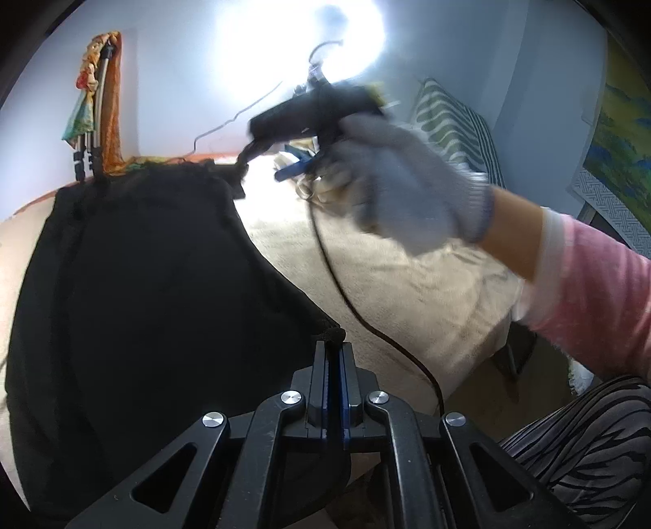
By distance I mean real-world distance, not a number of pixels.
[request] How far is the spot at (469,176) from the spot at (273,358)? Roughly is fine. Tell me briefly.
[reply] Straight line: 209 millimetres.
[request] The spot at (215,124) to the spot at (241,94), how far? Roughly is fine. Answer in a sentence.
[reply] My estimate is 93 millimetres.
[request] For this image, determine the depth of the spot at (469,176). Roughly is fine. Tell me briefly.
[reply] Maybe 169 millimetres.
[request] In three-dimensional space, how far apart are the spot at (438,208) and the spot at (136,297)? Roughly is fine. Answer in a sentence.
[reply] I'd say 258 millimetres.
